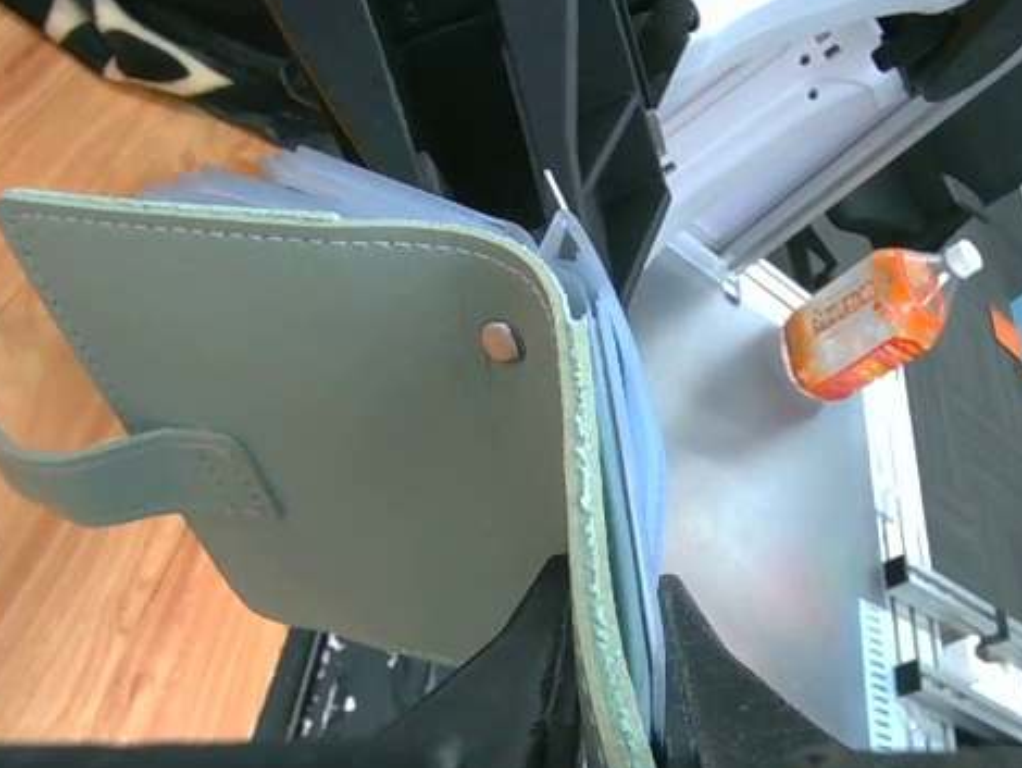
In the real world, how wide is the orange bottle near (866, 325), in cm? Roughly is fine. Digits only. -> 10
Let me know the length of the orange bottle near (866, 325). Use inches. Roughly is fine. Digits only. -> 8
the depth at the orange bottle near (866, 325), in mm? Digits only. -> 880
